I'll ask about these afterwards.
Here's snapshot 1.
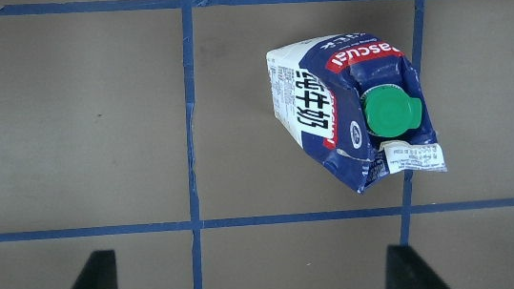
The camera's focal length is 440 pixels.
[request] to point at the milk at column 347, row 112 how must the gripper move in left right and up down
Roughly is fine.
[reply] 3 inches to the right and 1 inch up.
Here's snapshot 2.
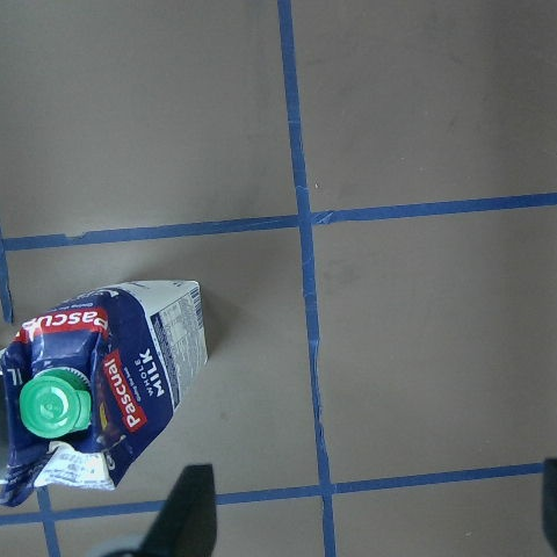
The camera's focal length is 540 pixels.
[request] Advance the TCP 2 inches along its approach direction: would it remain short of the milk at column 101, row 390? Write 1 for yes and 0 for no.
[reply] 1
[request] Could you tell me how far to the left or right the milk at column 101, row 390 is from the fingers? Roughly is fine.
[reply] 5 inches to the left.
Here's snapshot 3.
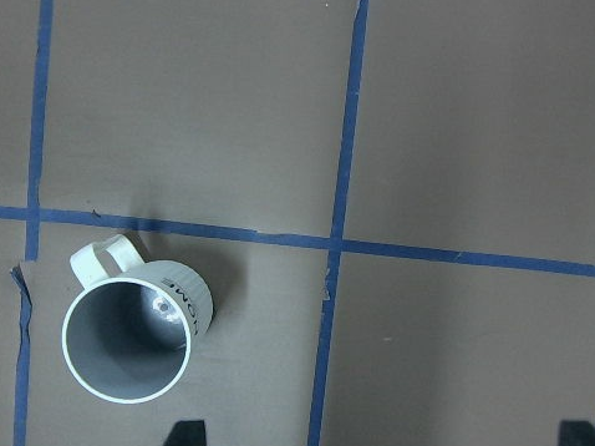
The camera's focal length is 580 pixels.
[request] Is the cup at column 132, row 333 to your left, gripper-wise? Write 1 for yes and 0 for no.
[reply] 1
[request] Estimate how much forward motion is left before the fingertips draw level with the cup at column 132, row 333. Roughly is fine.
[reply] 10 inches.
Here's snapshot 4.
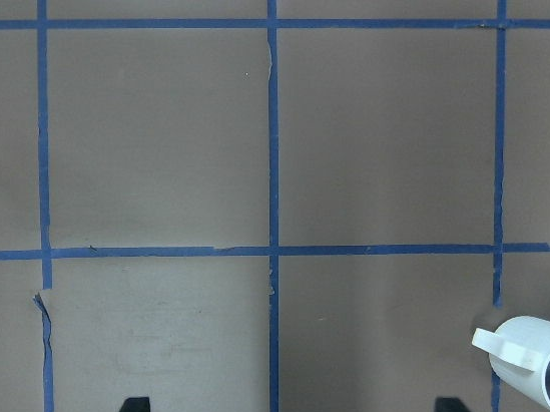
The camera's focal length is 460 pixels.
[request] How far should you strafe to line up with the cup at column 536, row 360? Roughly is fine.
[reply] 9 inches to the right.
